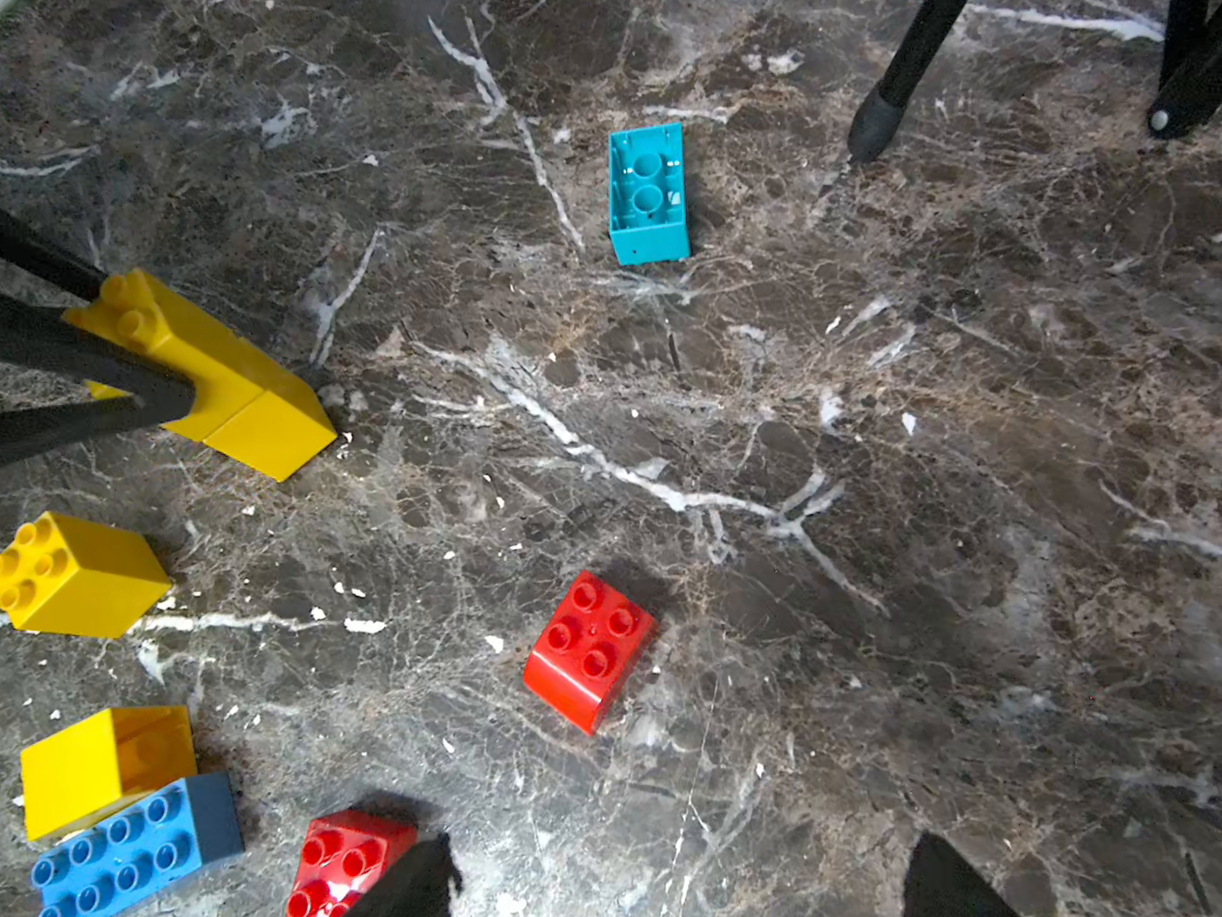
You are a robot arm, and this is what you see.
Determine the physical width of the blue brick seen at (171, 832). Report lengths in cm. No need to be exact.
3 centimetres
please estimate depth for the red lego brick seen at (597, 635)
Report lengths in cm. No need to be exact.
21 centimetres
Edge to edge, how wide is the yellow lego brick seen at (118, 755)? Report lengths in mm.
35 millimetres
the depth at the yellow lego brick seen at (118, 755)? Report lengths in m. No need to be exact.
0.21 metres
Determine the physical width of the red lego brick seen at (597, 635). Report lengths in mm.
33 millimetres
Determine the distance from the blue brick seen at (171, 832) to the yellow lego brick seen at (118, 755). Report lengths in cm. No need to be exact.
3 centimetres
